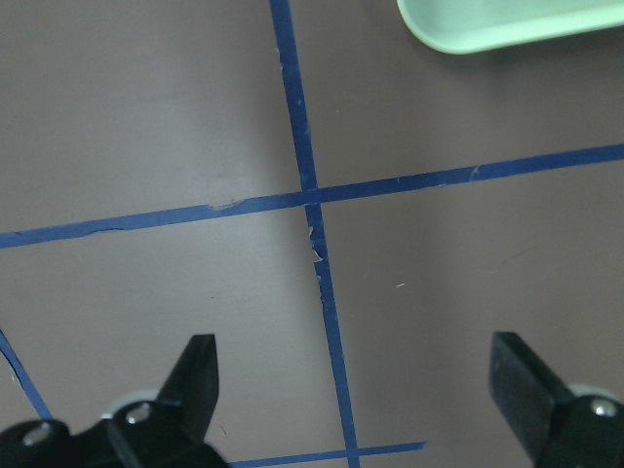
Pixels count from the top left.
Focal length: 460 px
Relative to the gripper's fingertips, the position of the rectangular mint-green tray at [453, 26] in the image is higher.
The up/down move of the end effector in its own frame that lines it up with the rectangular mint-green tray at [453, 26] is 12.7cm up.
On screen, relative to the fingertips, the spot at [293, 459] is lower.
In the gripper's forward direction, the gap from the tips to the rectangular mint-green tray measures 10.7cm.
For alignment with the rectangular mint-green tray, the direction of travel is right.
